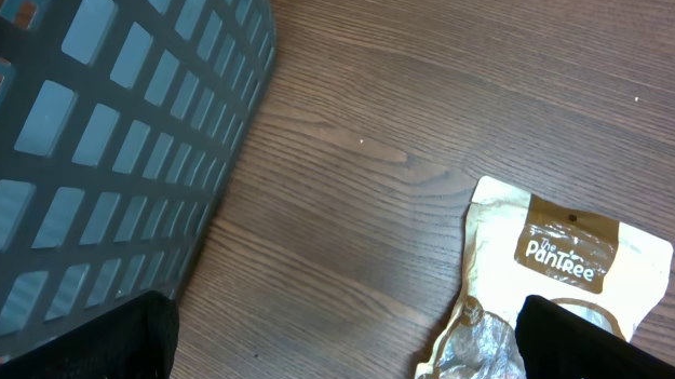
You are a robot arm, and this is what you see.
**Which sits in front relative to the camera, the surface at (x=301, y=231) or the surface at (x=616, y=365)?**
That's the surface at (x=616, y=365).

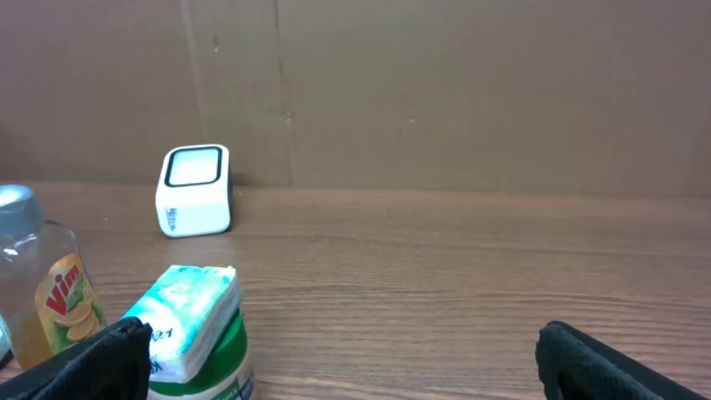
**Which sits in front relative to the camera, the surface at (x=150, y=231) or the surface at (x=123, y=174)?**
That's the surface at (x=150, y=231).

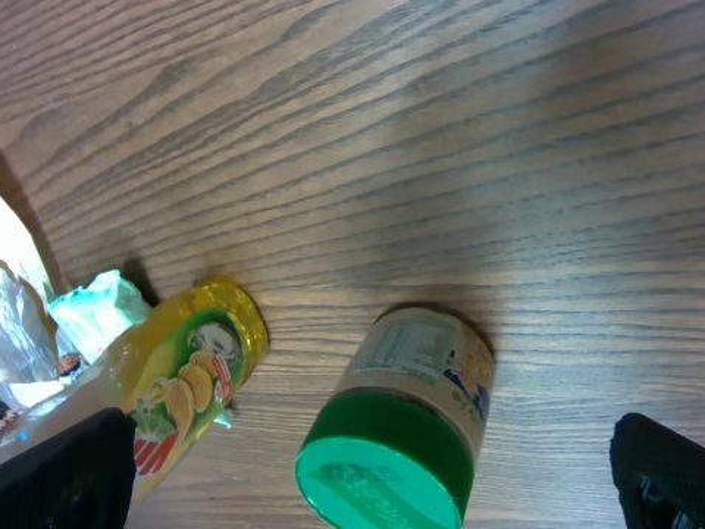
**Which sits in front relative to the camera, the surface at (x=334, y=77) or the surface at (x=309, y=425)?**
That's the surface at (x=334, y=77).

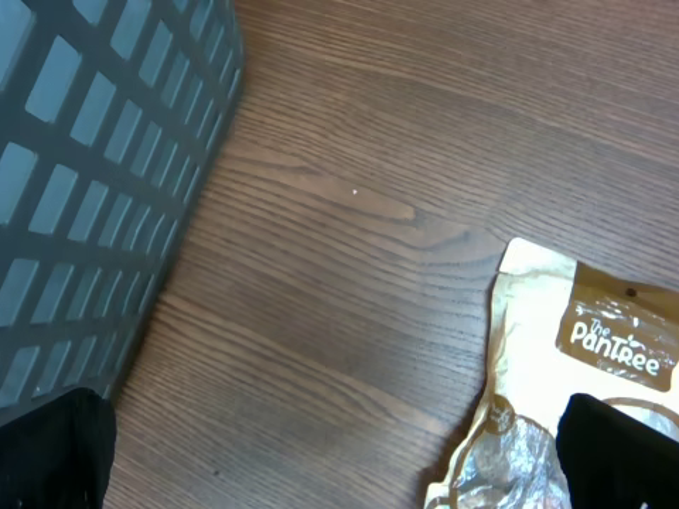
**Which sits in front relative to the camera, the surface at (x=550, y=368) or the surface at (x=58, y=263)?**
That's the surface at (x=58, y=263).

